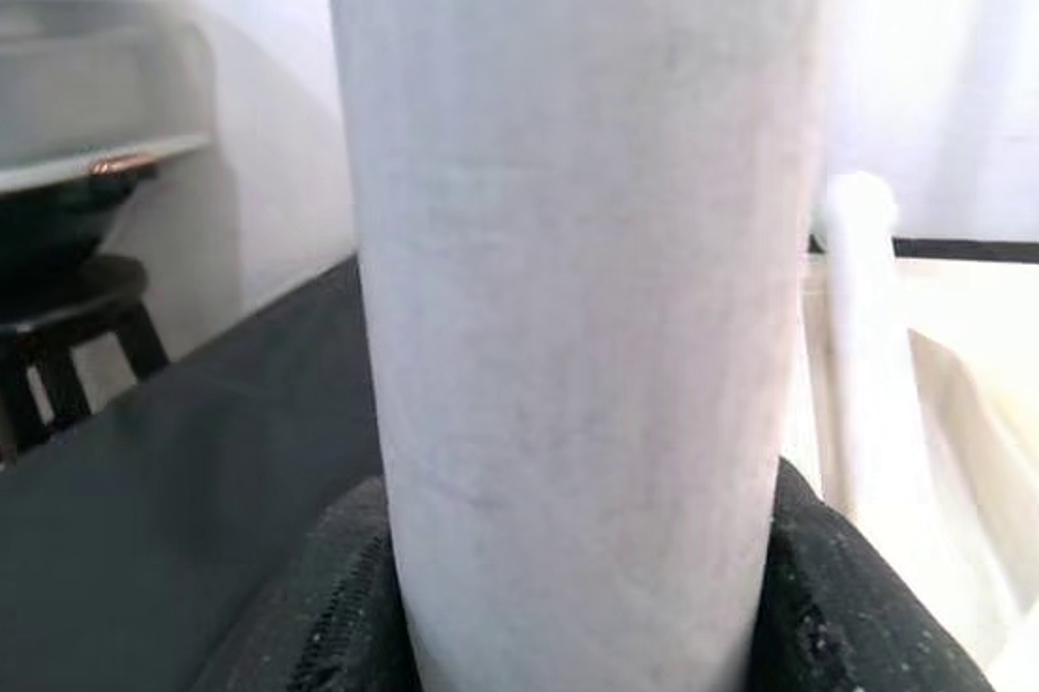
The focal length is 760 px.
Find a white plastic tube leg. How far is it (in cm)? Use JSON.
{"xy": [582, 137], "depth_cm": 5.1}
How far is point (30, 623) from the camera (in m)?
0.270
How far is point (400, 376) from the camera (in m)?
0.059
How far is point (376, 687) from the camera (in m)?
0.064
